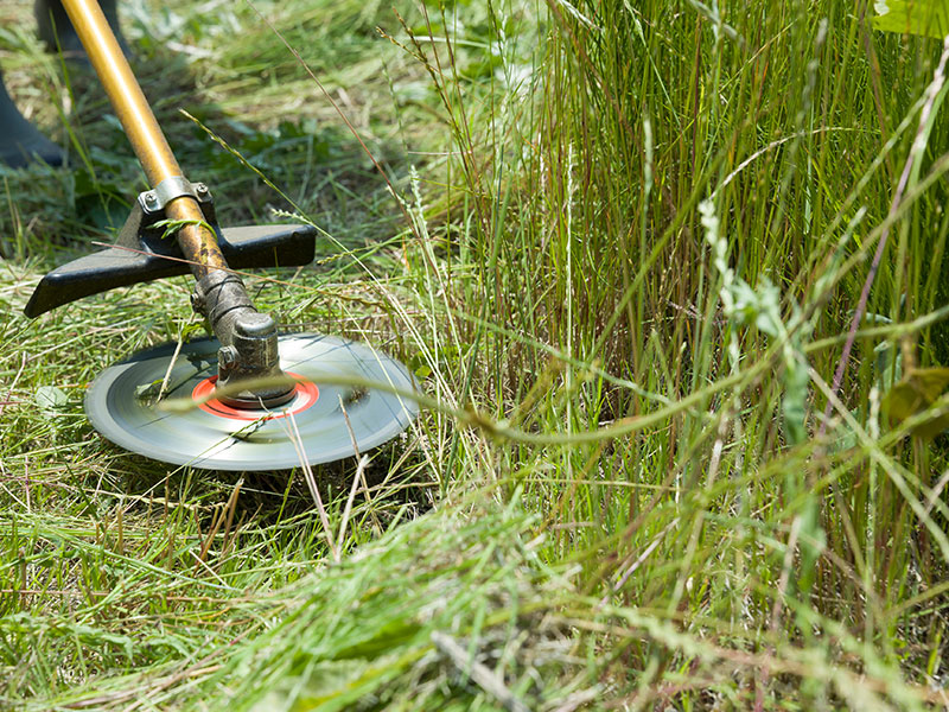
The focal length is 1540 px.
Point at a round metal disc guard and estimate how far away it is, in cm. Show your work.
Location: (252, 430)
Endpoints: (86, 411), (415, 404)
Size in the image = √((415 - 86)² + (411 - 404)²) = 329 px
Physical size ≈ 25.0 cm
Depth = focal length · physical size / size in the image = 1540 · 25.0 / 329 = 117.0 cm
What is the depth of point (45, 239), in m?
1.566
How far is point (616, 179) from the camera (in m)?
1.134
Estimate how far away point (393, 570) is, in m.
0.867
